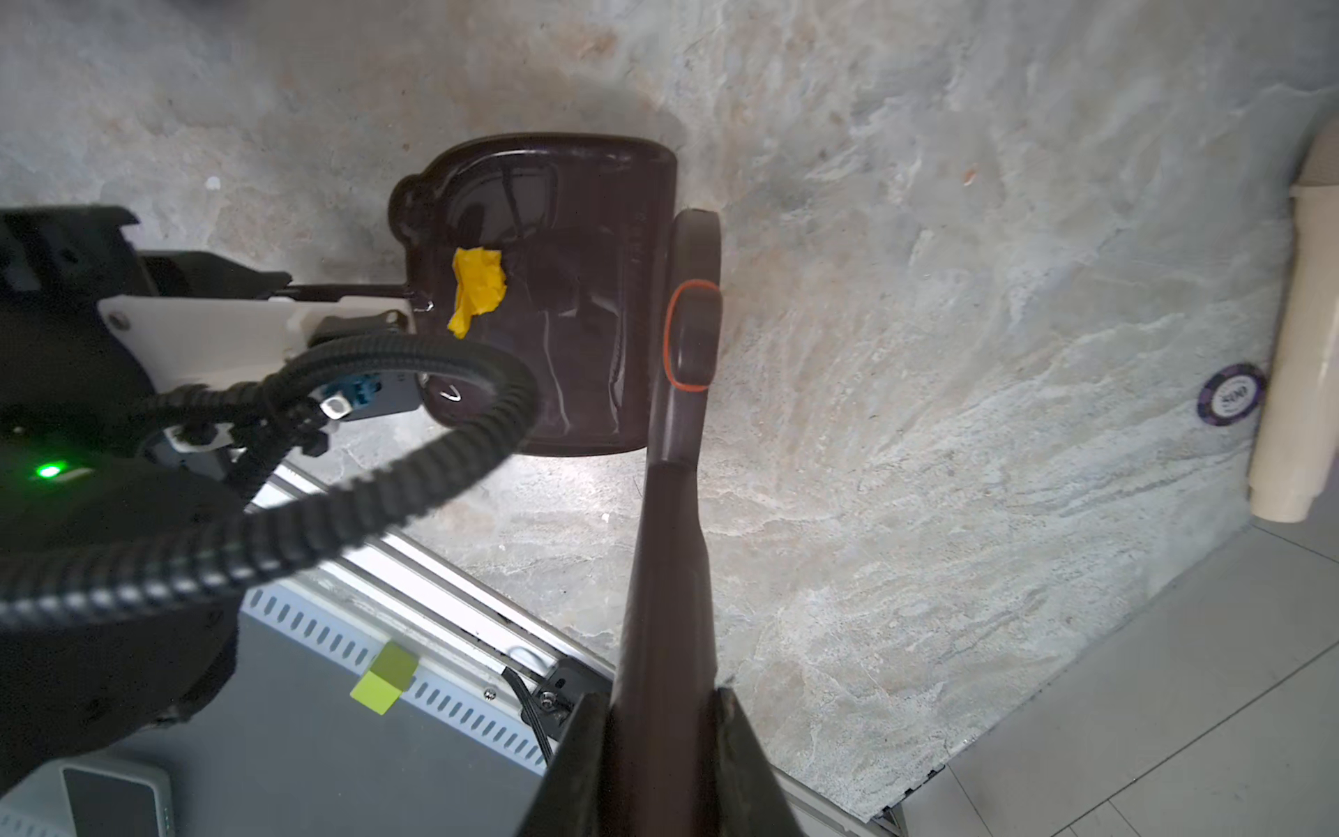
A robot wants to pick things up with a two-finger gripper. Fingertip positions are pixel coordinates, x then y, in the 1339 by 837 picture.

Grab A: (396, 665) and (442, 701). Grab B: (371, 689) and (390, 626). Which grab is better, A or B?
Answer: B

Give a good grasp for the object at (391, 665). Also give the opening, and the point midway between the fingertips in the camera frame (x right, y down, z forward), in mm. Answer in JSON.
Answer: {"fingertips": [[365, 647], [423, 681]], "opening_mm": 52, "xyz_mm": [-202, 159, 380]}

